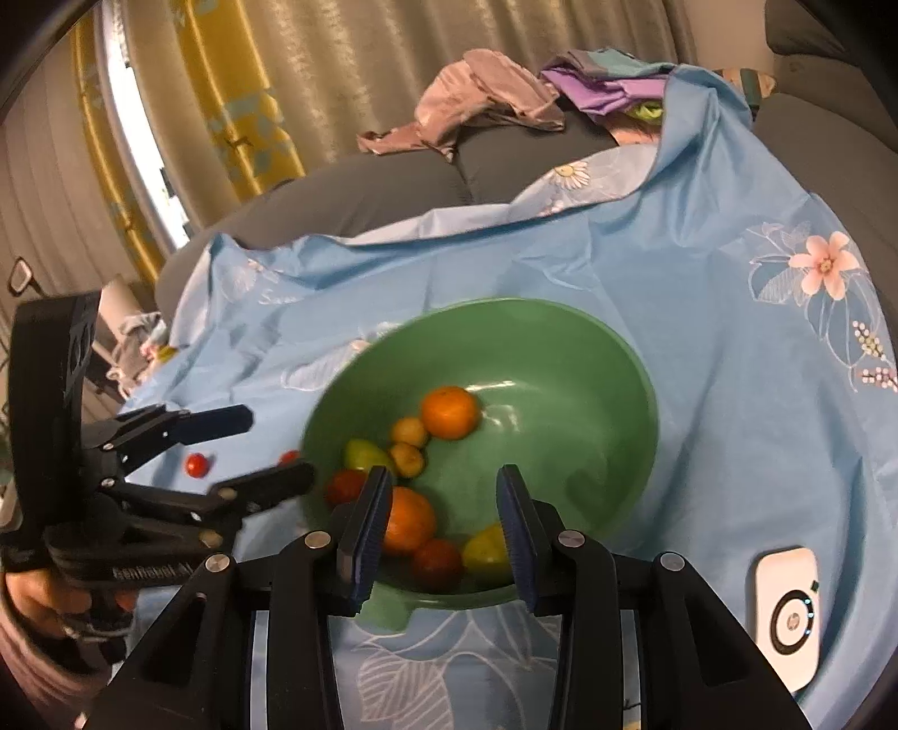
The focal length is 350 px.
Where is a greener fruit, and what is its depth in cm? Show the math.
Position in the image: (360, 455)
Edges: (343, 451), (393, 461)
Size in pixels = sqrt((393 - 343)^2 + (461 - 451)^2) = 51 px
Actual size ≈ 3.4 cm
Depth = focal length * actual size / size in pixels = 350 * 3.4 / 51 = 23.3 cm
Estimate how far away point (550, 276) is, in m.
0.381
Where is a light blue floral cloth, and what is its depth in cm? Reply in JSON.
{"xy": [728, 274], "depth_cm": 31.7}
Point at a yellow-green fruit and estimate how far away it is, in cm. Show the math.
Position in the image: (407, 457)
Edges: (399, 442), (416, 476)
Size in pixels = sqrt((416 - 399)^2 + (476 - 442)^2) = 38 px
Actual size ≈ 2.7 cm
Depth = focal length * actual size / size in pixels = 350 * 2.7 / 38 = 24.9 cm
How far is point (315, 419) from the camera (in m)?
0.217
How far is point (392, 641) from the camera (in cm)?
16.3
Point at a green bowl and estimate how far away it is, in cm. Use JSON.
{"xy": [566, 393], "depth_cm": 23.8}
